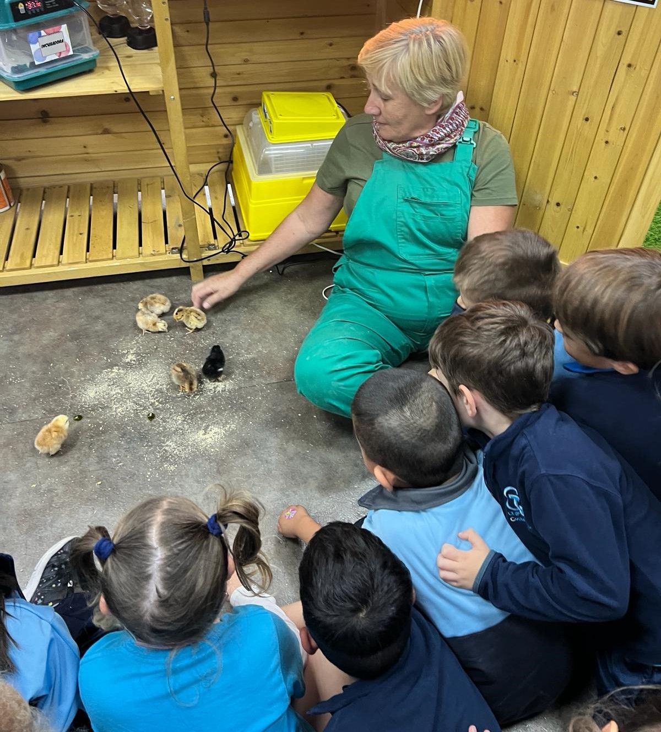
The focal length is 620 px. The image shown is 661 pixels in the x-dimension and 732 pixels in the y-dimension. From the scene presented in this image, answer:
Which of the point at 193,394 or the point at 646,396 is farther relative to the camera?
the point at 193,394

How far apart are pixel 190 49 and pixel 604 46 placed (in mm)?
1445

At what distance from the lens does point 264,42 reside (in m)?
2.33

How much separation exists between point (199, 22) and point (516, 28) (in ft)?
3.74

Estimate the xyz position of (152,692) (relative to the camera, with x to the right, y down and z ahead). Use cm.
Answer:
(-26, 47, 89)

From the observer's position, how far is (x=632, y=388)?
112 cm

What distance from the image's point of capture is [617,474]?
991 millimetres

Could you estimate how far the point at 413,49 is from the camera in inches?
59.1

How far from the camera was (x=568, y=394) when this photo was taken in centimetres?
120

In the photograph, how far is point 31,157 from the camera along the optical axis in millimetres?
2451

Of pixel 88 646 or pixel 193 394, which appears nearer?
pixel 88 646

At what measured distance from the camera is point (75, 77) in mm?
1885

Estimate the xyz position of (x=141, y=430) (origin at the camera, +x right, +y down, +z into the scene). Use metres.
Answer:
(-0.55, 0.19, 1.80)

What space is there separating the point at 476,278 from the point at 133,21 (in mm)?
1623

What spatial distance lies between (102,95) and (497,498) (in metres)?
2.03

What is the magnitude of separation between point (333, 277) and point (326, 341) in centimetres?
68

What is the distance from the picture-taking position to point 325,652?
95 centimetres

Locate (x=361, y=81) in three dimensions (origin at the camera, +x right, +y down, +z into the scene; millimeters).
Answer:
(125, -1168, 2543)

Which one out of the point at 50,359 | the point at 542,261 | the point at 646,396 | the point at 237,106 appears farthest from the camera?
the point at 237,106

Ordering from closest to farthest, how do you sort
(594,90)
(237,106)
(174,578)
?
(174,578) < (594,90) < (237,106)

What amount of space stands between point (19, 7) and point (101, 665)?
5.64 ft

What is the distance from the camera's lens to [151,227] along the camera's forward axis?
2385 millimetres

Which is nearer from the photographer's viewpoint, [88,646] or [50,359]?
[88,646]
